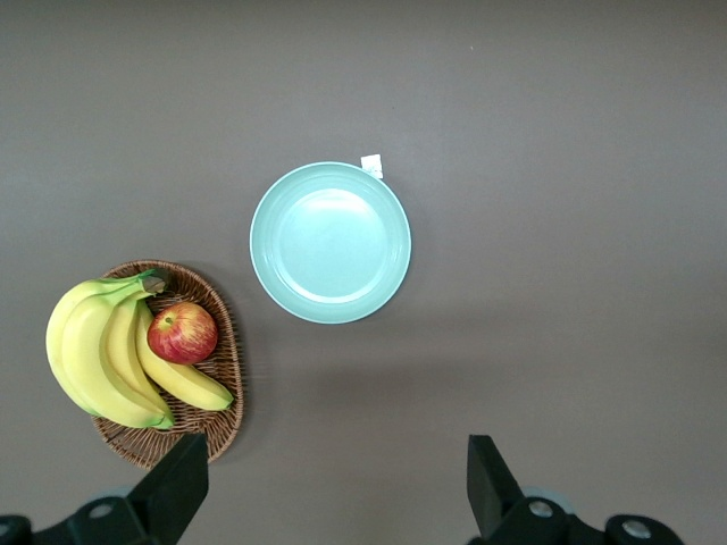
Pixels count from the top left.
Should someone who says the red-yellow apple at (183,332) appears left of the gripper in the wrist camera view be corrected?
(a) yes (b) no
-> (b) no
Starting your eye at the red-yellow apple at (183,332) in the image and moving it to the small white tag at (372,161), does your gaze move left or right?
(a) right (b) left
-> (a) right
